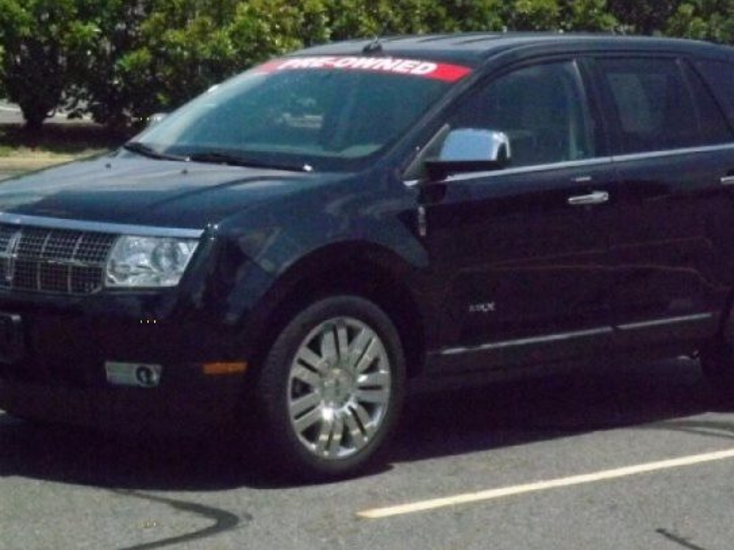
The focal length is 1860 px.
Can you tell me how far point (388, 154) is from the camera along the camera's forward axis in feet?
25.8

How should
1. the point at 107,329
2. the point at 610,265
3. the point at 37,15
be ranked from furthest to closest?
the point at 37,15, the point at 610,265, the point at 107,329

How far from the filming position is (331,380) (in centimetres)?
752

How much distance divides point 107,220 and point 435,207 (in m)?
1.43

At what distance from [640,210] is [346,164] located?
61.4 inches

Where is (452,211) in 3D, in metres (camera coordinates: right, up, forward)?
(0.36, 0.27, 7.91)

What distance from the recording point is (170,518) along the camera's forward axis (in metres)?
7.05

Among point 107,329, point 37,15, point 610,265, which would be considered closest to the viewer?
point 107,329

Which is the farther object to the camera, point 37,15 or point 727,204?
point 37,15

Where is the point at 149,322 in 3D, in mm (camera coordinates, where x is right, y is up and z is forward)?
(-831, -181, 7122)

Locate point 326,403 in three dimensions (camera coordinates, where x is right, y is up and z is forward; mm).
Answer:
(-164, -518, 7517)

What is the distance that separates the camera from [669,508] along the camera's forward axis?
7392 mm

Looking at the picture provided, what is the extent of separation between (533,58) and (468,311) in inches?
51.4

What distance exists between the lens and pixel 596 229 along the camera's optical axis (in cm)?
844

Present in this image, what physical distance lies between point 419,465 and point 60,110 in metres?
14.8

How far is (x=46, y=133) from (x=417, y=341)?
49.3ft

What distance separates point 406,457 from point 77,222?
1.86m

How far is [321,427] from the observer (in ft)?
24.7

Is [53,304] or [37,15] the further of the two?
[37,15]

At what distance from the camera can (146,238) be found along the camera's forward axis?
7.19 meters

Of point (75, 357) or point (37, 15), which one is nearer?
point (75, 357)

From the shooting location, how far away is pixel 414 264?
777 centimetres

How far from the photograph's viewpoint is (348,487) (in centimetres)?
758
